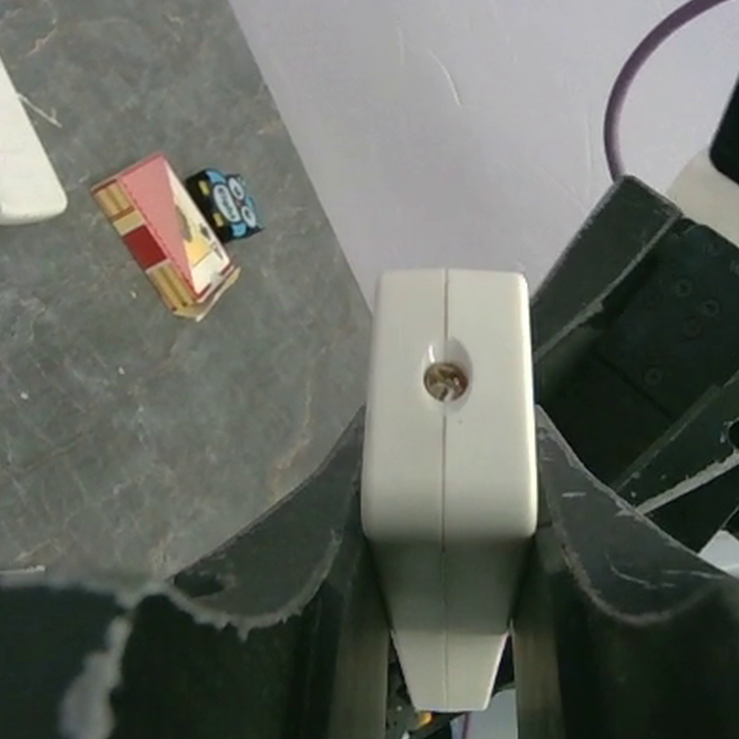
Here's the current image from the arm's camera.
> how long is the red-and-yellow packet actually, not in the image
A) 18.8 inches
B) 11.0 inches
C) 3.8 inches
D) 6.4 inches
C
